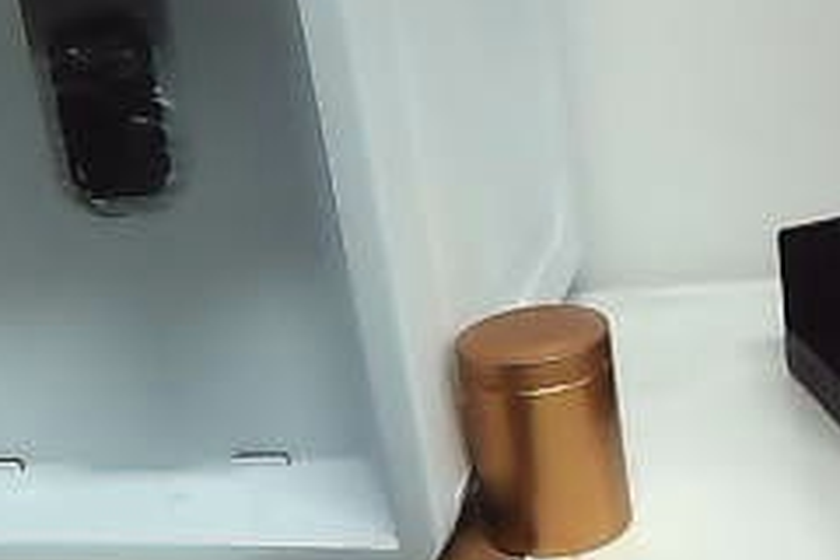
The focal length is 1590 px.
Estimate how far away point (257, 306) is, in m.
0.49
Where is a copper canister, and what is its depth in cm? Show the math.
Location: (533, 365)
Endpoints: (526, 311), (559, 554)
Size in the image = √((559 − 526)² + (554 − 311)²) = 245 px
Actual size ≈ 7.2 cm
Depth = focal length × actual size ÷ size in the image = 1590 × 7.2 ÷ 245 = 46.7 cm
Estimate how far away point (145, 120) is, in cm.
42.7
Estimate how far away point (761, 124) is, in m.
0.61
